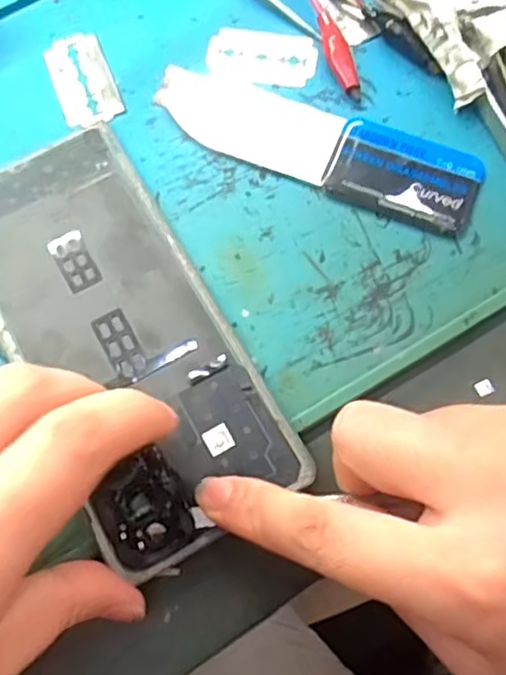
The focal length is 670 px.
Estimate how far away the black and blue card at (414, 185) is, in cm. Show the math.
Opposite edges: (333, 153), (475, 202)
True size ≈ 5.5 cm
Size in the image = √((475 − 333)² + (202 − 153)²) = 150 px
Distance from the camera = focal length × true size ÷ size in the image = 670 × 5.5 ÷ 150 = 24.6 cm
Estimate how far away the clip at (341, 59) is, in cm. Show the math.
Opposite edges: (324, 10), (354, 98)
True size ≈ 3.6 cm
Size in the image = √((354 − 324)² + (98 − 10)²) = 93 px
Distance from the camera = focal length × true size ÷ size in the image = 670 × 3.6 ÷ 93 = 25.9 cm
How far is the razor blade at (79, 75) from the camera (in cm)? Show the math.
Opposite edges: (67, 37), (98, 122)
True size ≈ 3.5 cm
Size in the image = √((98 − 67)² + (122 − 37)²) = 90 px
Distance from the camera = focal length × true size ÷ size in the image = 670 × 3.5 ÷ 90 = 26.1 cm
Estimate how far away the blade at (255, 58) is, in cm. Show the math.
Opposite edges: (206, 52), (317, 65)
True size ≈ 4.4 cm
Size in the image = √((317 − 206)² + (65 − 52)²) = 112 px
Distance from the camera = focal length × true size ÷ size in the image = 670 × 4.4 ÷ 112 = 26.3 cm
